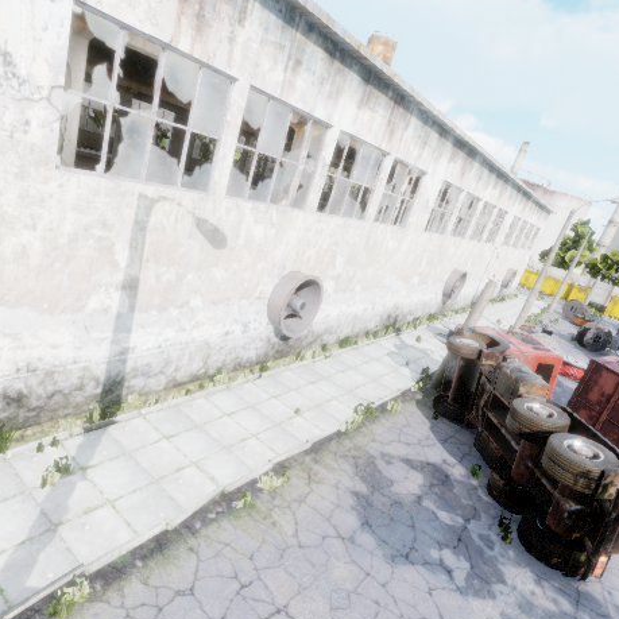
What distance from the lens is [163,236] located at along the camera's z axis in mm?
9591

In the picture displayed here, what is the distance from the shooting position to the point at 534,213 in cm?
4268

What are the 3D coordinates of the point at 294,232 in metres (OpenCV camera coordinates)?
(-0.51, -2.40, 13.50)

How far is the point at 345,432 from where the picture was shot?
41.0ft

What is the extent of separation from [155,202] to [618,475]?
10933 mm

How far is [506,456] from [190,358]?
9274 millimetres

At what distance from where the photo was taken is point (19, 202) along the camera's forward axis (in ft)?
22.8

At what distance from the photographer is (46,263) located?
7.71 meters

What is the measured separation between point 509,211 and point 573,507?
1142 inches

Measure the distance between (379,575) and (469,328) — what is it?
34.0 ft

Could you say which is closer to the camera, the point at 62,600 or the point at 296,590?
the point at 62,600

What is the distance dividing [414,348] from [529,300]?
42.7 ft

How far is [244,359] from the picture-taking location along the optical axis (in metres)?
14.1

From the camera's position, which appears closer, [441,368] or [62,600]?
[62,600]

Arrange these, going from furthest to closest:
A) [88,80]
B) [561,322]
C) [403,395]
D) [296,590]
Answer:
1. [561,322]
2. [88,80]
3. [403,395]
4. [296,590]

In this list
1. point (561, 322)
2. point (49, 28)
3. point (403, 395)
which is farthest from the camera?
point (561, 322)

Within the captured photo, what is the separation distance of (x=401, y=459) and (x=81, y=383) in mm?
8477

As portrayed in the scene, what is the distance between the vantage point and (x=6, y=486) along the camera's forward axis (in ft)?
23.8

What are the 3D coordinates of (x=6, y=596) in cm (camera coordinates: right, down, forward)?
(-423, 399, 567)

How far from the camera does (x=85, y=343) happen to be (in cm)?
904

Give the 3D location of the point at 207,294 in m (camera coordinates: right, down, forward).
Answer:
(-2.80, -0.40, 11.46)

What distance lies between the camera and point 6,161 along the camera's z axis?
21.6 feet

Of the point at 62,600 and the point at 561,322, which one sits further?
the point at 561,322
